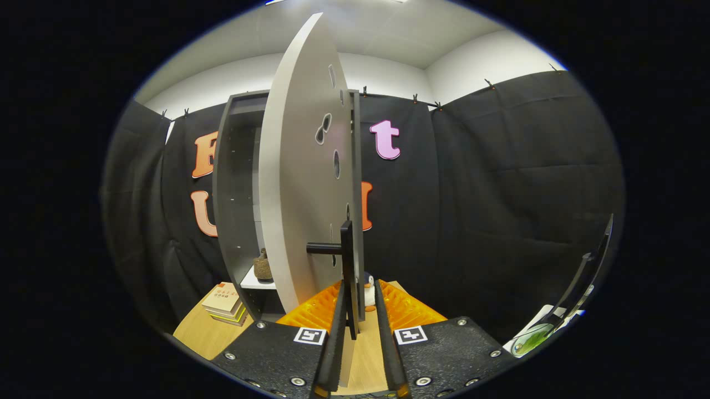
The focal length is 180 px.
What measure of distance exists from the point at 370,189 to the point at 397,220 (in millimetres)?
238

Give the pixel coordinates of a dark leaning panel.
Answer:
(588, 277)

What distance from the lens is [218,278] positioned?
0.714 m

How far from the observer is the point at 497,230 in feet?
2.202

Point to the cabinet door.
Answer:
[302,182]

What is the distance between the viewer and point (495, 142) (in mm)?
620

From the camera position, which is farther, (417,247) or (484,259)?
(417,247)

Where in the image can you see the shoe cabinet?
[236, 189]

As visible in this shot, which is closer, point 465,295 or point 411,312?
point 411,312

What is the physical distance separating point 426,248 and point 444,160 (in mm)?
589

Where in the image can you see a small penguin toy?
(368, 291)

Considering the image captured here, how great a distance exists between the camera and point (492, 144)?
637 mm

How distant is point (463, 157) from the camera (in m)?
0.806

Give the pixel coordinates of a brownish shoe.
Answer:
(263, 266)

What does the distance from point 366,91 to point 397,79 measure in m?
0.324

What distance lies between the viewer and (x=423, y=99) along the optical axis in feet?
3.239

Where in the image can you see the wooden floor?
(202, 332)

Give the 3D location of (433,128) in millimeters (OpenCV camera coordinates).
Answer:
(444, -546, 942)

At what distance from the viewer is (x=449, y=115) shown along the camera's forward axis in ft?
2.676

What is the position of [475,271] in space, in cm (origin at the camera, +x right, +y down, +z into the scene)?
(61.7, 39.8, 77.0)

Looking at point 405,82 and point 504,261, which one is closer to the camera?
point 504,261

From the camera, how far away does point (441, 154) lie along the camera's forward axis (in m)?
0.926

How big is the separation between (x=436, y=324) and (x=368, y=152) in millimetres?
928
